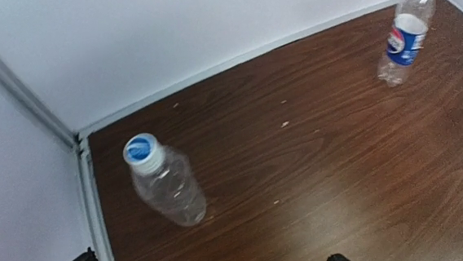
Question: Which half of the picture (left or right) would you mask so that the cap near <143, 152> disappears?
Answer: left

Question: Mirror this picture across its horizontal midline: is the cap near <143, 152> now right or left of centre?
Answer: left

